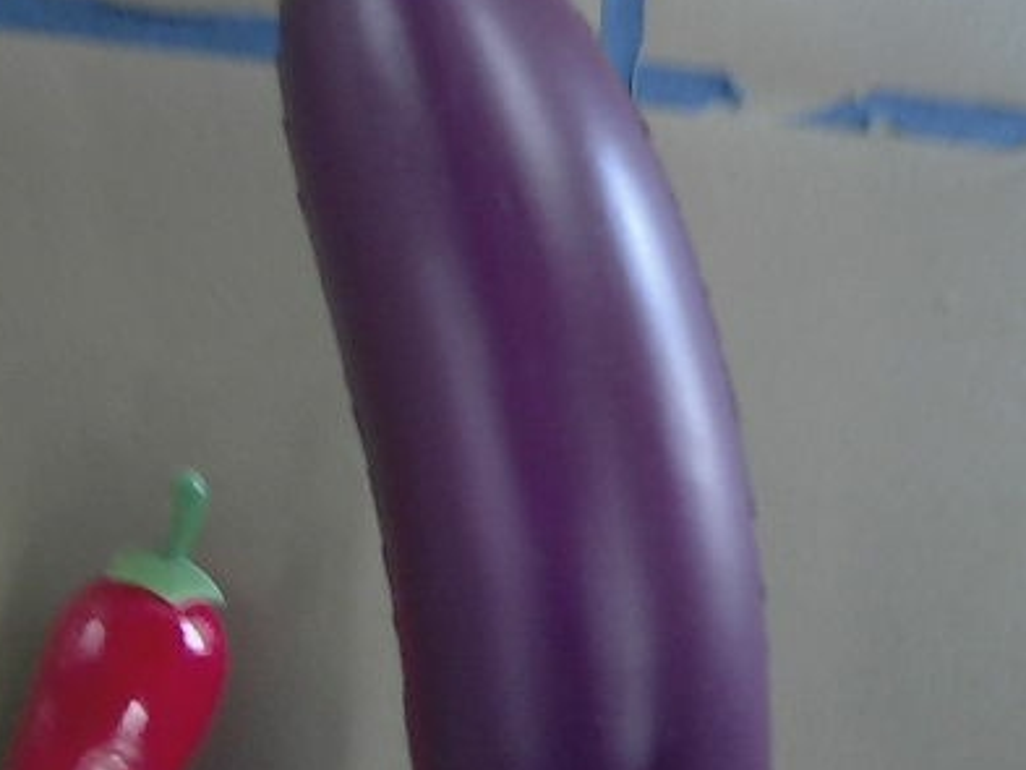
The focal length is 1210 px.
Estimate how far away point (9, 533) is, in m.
0.23
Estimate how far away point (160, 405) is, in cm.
23.8
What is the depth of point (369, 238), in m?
0.13
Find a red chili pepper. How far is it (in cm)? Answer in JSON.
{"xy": [134, 664], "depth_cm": 21.0}
